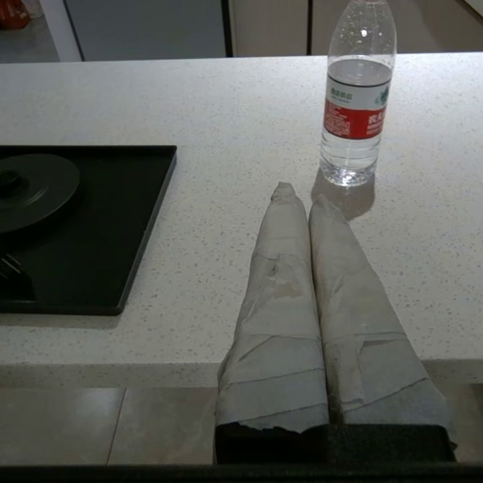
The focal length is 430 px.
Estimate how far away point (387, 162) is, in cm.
49.4
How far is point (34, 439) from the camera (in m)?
1.011
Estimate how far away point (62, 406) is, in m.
1.062
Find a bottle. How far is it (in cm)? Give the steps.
Pixel: (361, 56)
Opposite edges: (326, 89), (388, 94)
Size in pixels = sqrt((388 - 326)^2 + (94 - 89)^2) = 62 px
True size: about 5.9 cm
Depth = focal length * true size / size in pixels = 430 * 5.9 / 62 = 40.9 cm
